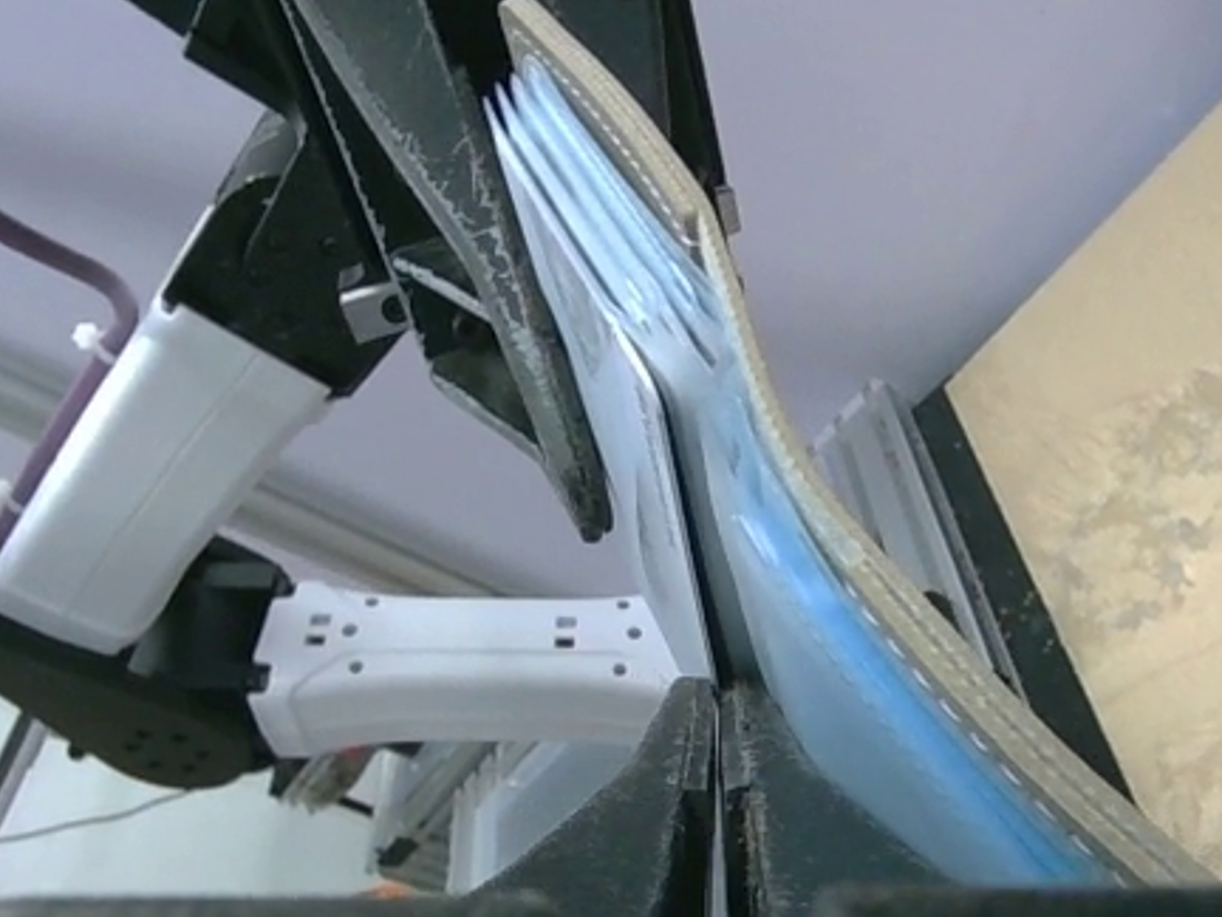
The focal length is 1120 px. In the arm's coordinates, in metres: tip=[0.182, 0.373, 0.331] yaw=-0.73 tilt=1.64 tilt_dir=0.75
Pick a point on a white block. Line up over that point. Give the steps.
White block: at (185, 465)
Spot straight below the gripper: right of the image
Error right in the image ~ -0.190 m
Error up in the image ~ 0.181 m
Image right, in the arm's axes = (cos(yaw), sin(yaw)) = (cos(-0.73), sin(-0.73)) = (0.745, -0.667)
Image up, in the arm's axes = (-sin(yaw), cos(yaw)) = (0.667, 0.745)
Move = error right * image right + error up * image up = -0.190 * (0.745, -0.667) + 0.181 * (0.667, 0.745) = (-0.021, 0.262) m
Goal = tip + move = (0.182, 0.373) + (-0.021, 0.262) = (0.161, 0.635) m
Length of the move = sqrt((-0.021)**2 + 0.262**2) = 0.263 m
Already lined up (within 0.02 m)? 0.263 >= 0.02, so no
